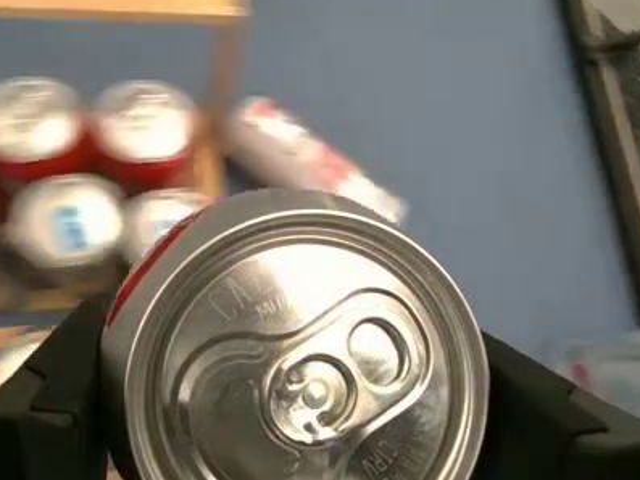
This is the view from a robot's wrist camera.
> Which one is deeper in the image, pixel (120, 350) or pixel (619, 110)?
pixel (619, 110)
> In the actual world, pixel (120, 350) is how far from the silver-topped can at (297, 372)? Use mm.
roughly 26 millimeters
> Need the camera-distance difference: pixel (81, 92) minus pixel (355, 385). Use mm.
roughly 356 millimeters
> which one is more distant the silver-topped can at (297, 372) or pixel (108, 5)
pixel (108, 5)
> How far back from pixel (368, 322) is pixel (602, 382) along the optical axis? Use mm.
roughly 323 millimeters
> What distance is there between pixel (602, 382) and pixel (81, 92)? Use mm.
roughly 469 millimeters
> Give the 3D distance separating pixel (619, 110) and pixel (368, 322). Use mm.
roughly 591 millimeters
